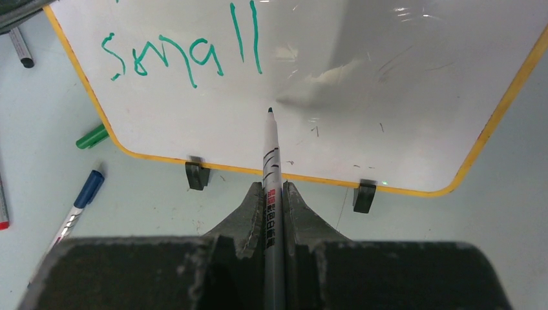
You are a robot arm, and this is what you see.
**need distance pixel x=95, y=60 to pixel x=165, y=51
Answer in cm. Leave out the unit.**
6.1

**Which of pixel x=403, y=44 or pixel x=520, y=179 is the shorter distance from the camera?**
pixel x=403, y=44

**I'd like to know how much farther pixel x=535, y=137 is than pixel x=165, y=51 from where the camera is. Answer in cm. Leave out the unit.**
4.8

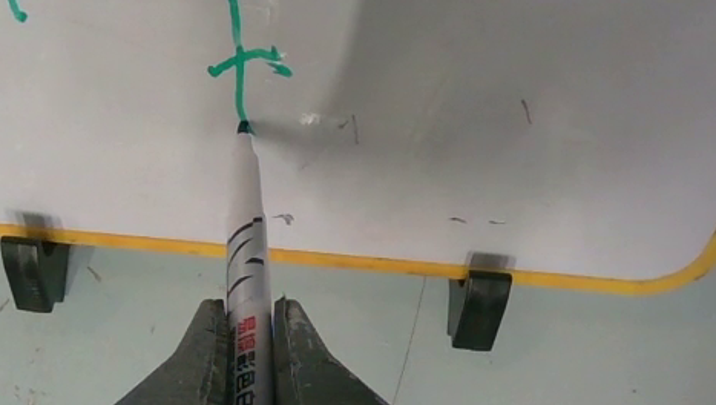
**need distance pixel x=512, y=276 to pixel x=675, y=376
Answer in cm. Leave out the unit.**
7.5

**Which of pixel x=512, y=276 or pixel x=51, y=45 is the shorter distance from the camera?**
pixel x=51, y=45

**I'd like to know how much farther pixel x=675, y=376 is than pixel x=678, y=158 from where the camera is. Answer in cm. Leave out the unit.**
5.3

